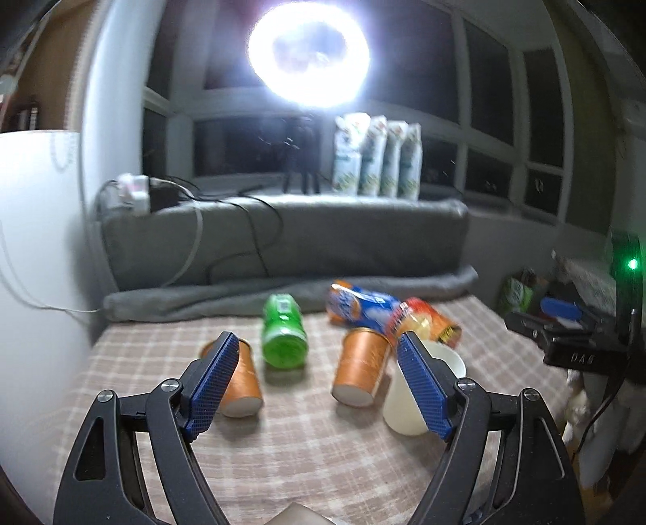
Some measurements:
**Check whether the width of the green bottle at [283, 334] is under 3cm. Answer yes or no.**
no

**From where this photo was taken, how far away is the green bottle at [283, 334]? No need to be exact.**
That's 12in.

